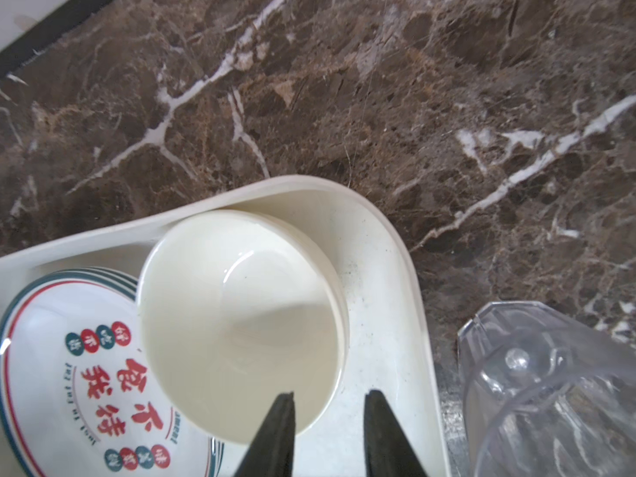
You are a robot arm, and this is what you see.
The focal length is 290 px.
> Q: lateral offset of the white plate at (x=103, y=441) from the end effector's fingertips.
left: 18.5 cm
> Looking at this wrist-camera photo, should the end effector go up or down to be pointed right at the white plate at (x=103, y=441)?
down
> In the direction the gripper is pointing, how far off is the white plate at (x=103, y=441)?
8.4 cm
